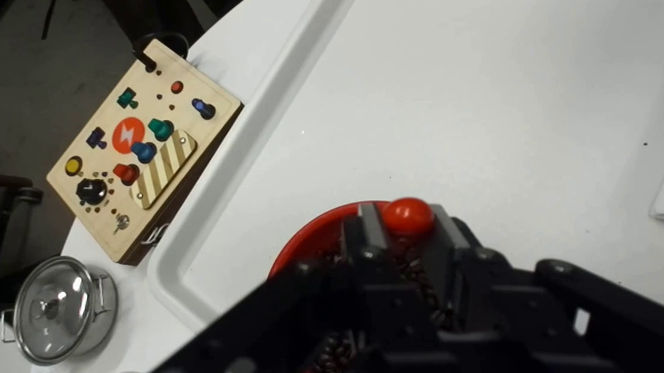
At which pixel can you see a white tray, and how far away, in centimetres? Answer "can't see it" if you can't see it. (x=474, y=88), 36 centimeters
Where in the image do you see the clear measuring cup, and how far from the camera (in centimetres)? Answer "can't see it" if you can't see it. can't see it
